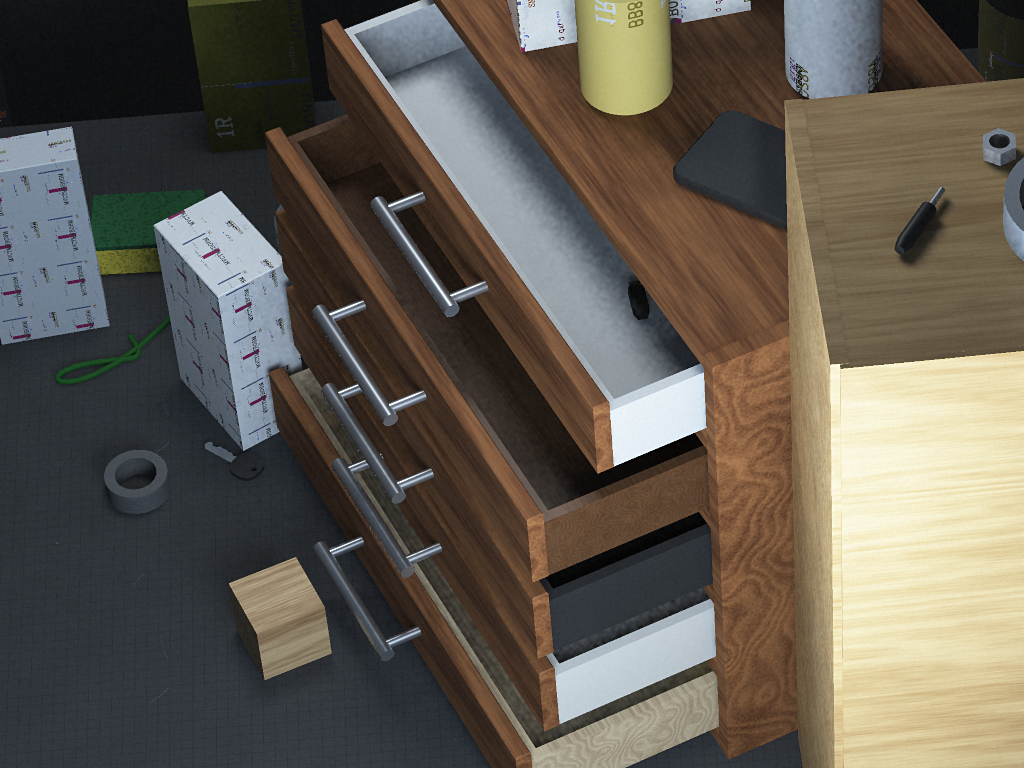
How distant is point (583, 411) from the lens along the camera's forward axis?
2.73 meters

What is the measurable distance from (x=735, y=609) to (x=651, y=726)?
13.3 cm

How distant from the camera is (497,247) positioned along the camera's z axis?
281.5cm

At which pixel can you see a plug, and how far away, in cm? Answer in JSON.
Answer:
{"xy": [638, 300], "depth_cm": 284.8}

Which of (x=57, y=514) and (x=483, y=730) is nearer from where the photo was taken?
(x=483, y=730)

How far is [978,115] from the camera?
2.54 meters

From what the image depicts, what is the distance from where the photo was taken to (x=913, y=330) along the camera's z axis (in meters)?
2.43

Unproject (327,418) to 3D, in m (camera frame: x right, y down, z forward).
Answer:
(-0.142, 0.026, 3.239)

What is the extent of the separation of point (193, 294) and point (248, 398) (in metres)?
0.10

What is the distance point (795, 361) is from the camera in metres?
2.68

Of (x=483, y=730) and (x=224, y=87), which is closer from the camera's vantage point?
(x=483, y=730)

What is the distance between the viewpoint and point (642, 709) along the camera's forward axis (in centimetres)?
296.4

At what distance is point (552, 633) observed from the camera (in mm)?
2854

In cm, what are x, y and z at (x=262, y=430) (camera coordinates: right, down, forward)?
(-19.2, 3.6, 324.0)

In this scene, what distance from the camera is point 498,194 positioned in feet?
9.63

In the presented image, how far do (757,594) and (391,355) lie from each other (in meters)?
0.30

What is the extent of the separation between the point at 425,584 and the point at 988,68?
2.176 feet

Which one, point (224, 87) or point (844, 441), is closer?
point (844, 441)
